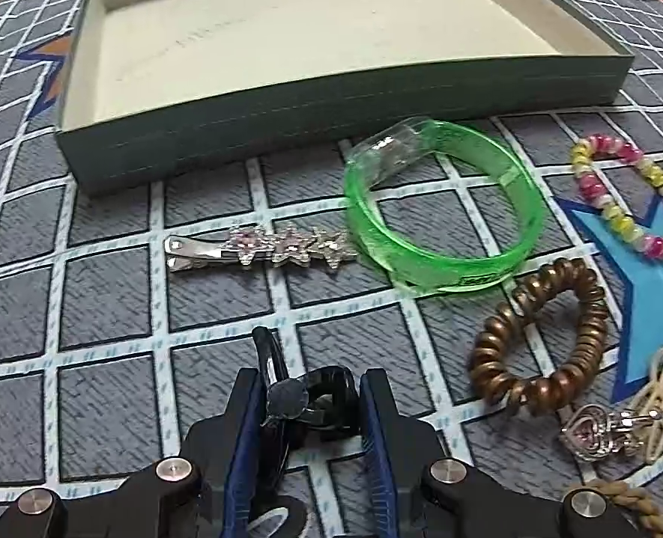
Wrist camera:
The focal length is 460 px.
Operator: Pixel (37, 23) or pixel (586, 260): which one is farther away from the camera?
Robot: pixel (37, 23)
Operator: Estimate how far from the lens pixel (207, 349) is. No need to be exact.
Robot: Approximately 13 cm.
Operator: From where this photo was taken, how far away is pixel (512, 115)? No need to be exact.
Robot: Its depth is about 21 cm.
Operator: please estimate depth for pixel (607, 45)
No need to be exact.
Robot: Somewhere near 22 cm.
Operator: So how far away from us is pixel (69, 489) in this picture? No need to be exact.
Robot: It's about 11 cm away.
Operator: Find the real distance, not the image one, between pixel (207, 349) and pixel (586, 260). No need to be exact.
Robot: Estimated: 14 cm.
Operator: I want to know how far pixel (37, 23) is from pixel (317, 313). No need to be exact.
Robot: approx 34 cm
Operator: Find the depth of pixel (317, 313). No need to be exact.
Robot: Approximately 14 cm.
